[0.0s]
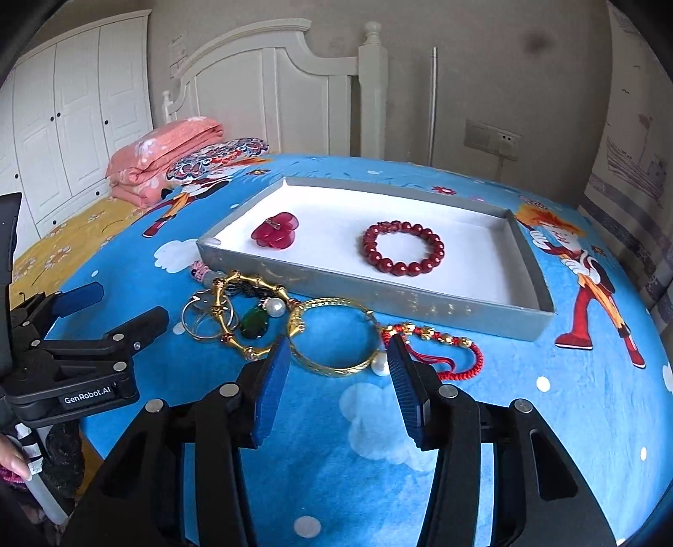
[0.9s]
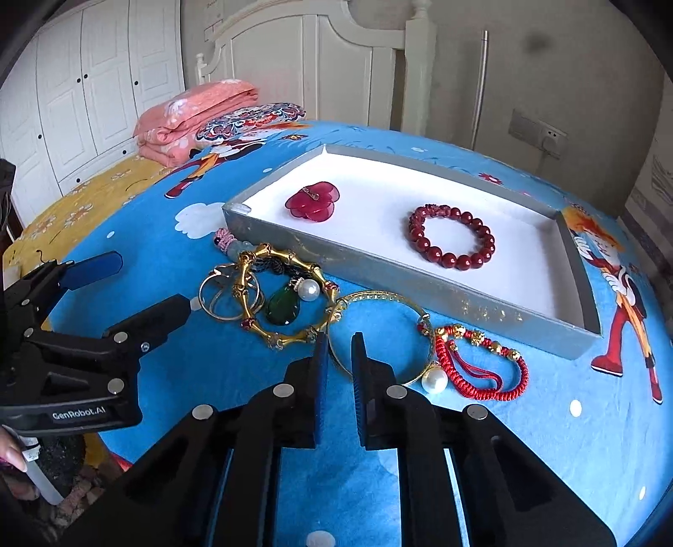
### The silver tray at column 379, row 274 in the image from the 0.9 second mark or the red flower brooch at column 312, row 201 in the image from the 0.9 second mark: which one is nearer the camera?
The silver tray.

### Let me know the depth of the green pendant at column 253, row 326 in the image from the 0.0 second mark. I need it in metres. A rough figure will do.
0.17 metres.

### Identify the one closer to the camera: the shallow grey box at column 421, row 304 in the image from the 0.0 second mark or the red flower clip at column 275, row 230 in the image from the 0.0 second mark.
The shallow grey box.

